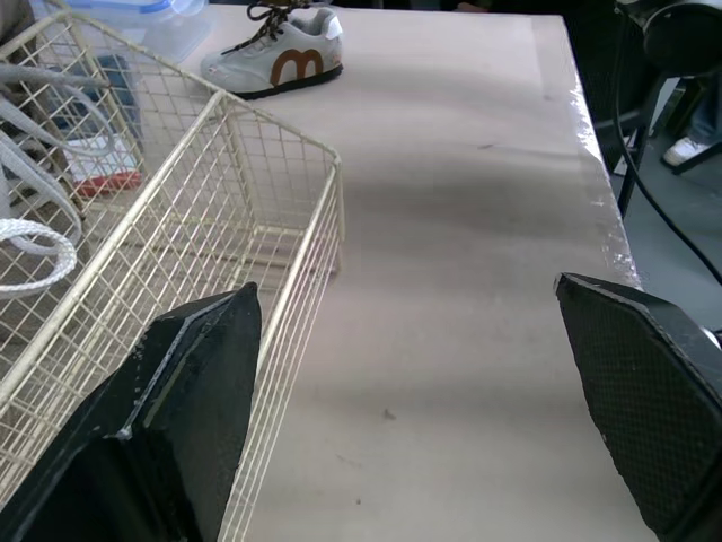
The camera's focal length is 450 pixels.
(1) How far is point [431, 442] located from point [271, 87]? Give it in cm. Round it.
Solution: 43 centimetres
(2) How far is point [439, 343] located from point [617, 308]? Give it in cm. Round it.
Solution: 23 centimetres
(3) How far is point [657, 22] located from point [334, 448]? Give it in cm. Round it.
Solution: 36 centimetres
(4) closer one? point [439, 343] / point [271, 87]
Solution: point [439, 343]
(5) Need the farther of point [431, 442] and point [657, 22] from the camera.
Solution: point [657, 22]
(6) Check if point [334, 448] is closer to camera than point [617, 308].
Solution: no
